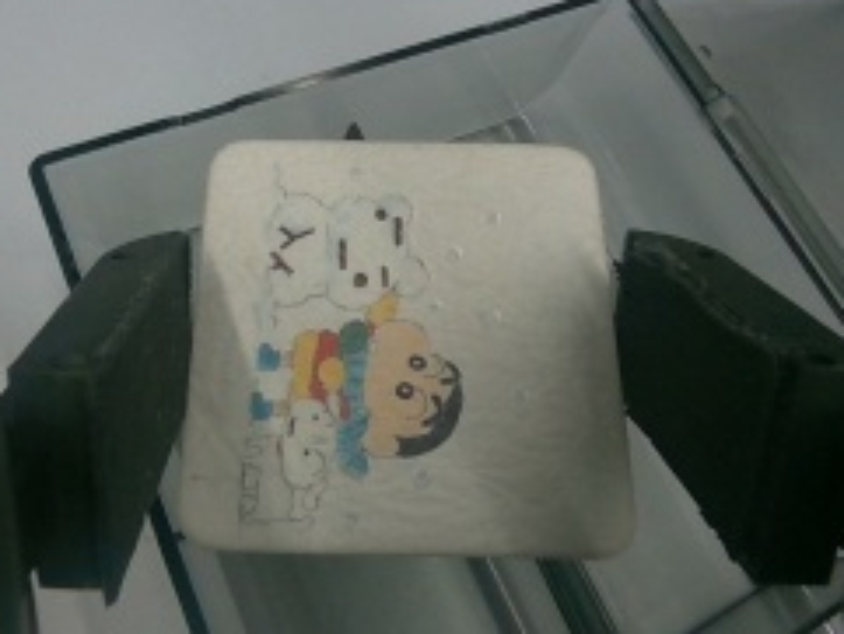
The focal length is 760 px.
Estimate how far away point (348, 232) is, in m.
0.093
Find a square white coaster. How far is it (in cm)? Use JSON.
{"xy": [404, 415], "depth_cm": 8.6}
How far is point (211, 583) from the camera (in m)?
0.142
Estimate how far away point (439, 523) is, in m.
0.082
